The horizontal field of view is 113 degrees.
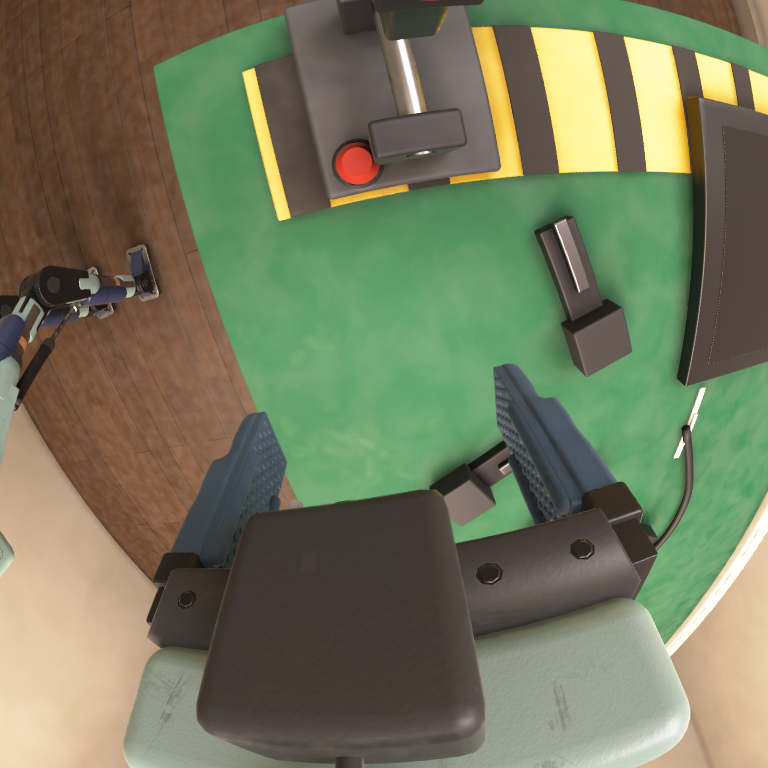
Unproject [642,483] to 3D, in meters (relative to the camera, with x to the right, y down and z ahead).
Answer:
(0.324, 0.125, 0.406)

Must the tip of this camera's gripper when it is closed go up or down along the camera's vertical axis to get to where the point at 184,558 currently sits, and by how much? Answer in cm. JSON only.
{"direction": "down", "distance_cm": 3.2}

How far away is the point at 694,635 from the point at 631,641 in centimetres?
280.3

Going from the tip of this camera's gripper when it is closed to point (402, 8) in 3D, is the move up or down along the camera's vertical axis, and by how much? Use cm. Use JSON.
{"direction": "up", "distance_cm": 12.5}

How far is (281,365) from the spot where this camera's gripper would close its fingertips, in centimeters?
18.2

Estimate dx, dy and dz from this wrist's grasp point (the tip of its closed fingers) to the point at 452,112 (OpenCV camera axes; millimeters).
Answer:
(35, -153, 8)

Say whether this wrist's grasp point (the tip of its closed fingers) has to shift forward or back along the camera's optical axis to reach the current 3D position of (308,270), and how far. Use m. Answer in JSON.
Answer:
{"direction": "forward", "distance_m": 0.122}

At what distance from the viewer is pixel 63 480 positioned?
1.293 m

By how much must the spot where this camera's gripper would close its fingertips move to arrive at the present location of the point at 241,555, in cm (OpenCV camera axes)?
(-2.0, 1.0, -10.9)

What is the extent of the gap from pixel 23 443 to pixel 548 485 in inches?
72.41

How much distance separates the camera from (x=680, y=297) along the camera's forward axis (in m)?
0.292

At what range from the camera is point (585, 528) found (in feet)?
0.210

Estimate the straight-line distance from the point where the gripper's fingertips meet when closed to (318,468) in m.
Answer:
0.231

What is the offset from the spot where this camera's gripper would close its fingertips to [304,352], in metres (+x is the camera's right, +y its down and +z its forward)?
(-0.064, -0.039, 0.153)

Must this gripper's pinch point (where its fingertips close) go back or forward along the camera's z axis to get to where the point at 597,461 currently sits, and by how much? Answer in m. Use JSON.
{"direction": "back", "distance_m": 0.067}

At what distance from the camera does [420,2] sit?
74mm

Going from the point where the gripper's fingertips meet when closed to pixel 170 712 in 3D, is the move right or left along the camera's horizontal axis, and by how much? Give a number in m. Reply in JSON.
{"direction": "left", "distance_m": 0.036}

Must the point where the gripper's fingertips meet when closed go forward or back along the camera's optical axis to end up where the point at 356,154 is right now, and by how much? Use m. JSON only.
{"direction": "forward", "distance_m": 0.046}

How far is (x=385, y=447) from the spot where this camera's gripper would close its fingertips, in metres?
0.206

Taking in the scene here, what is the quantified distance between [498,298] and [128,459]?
1497 mm
